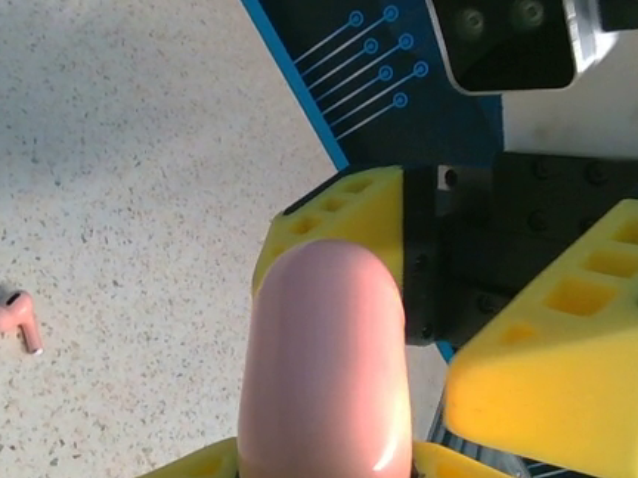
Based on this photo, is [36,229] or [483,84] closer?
[483,84]

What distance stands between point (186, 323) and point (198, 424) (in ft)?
0.216

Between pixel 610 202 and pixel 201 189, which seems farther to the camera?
pixel 201 189

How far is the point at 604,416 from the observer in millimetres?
94

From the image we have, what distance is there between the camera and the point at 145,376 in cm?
33.1

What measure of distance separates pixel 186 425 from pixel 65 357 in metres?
0.084

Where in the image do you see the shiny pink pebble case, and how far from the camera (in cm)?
(325, 399), 6.2 cm

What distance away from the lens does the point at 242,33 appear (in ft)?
2.096

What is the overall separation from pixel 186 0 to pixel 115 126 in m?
0.223

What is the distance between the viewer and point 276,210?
1.749ft

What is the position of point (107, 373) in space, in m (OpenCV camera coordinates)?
(-0.116, 0.074, 0.310)

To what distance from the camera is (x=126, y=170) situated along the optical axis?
1.294 feet

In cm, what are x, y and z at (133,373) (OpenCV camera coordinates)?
(-10.6, 7.7, 32.5)

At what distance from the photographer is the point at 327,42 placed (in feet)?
2.364

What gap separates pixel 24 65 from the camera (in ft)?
1.183

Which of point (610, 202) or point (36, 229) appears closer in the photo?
point (610, 202)

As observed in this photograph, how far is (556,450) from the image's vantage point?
0.098 meters

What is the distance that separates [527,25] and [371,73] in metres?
0.581
